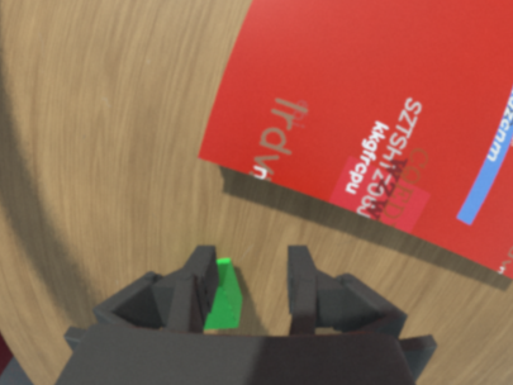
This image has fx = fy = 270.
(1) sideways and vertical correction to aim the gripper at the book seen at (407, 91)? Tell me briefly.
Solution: 68 millimeters right and 83 millimeters up, then it's aligned.
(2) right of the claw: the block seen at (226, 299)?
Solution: Nope.
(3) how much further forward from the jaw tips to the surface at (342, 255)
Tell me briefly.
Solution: About 22 millimeters, forward only.
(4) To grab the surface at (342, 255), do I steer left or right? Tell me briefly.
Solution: I'm going with right.
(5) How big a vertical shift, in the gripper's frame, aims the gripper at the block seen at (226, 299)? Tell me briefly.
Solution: Moving 20 millimeters down aligns it.
